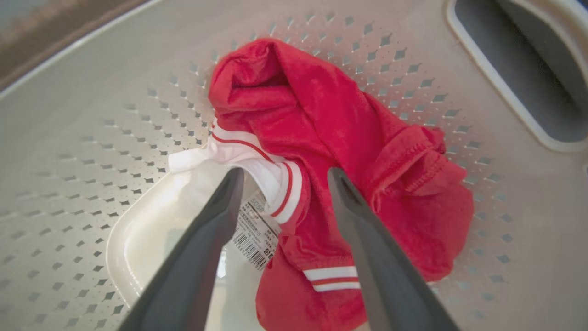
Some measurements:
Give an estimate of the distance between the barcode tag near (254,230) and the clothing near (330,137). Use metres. They're about 0.112 metres apart.
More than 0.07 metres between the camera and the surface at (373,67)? Yes.
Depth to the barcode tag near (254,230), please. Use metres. Estimated at 0.206 metres.
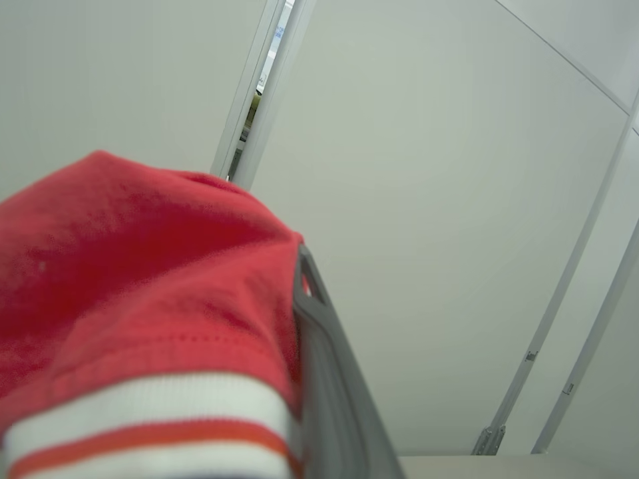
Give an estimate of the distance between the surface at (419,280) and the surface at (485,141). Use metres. They're about 0.366 metres apart.
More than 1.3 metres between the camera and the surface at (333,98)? No.
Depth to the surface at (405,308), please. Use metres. Estimated at 0.844 metres.
